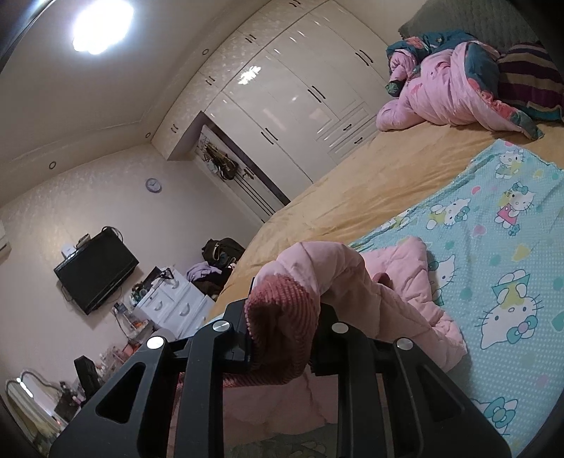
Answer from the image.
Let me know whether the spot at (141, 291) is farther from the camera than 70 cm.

yes

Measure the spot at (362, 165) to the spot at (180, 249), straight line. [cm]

212.3

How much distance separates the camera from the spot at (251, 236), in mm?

3524

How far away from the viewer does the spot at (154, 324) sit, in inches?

54.9

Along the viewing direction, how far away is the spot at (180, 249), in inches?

92.5

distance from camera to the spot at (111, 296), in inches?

55.9

